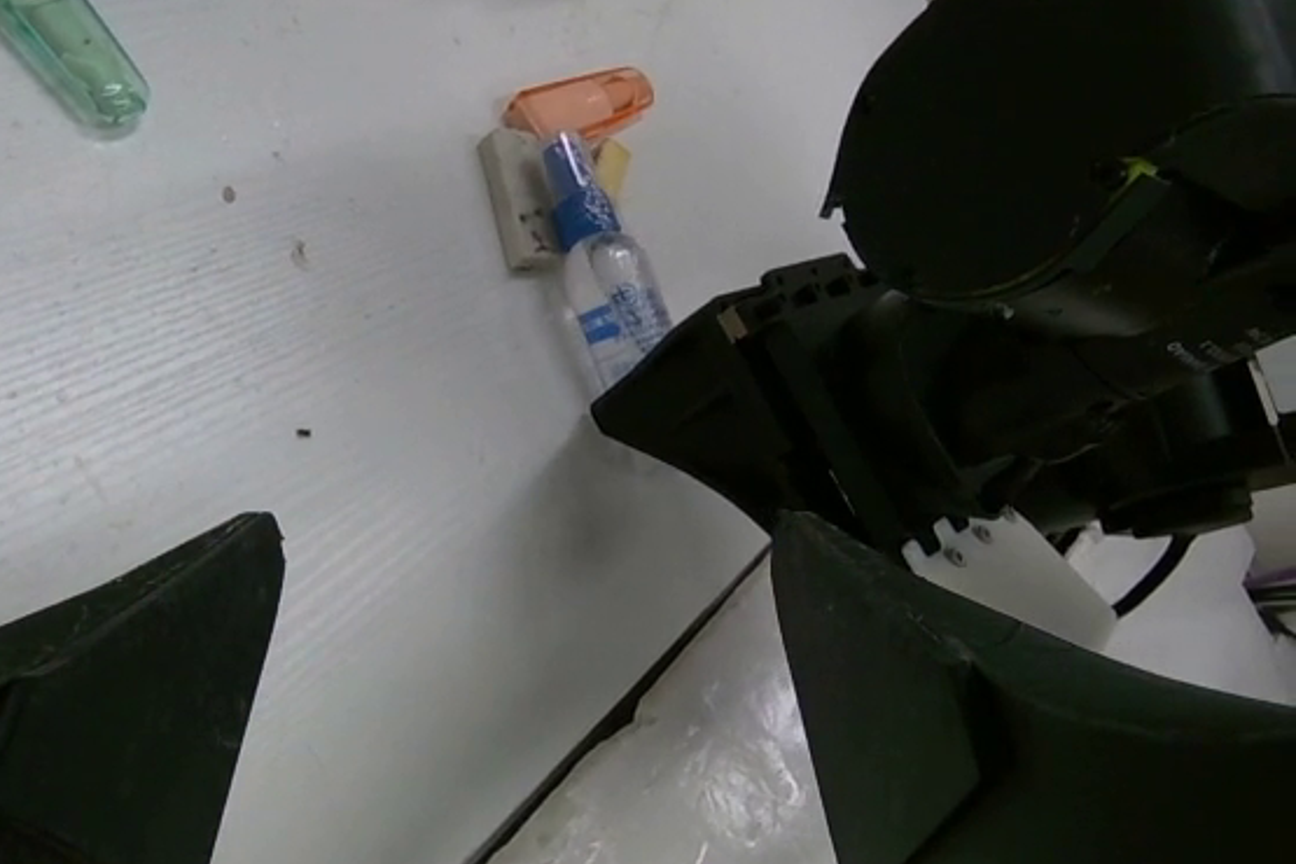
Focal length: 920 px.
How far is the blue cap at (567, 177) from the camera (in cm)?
33.8
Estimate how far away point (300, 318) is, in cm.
28.6
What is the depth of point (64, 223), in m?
0.252
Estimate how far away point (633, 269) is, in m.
0.337
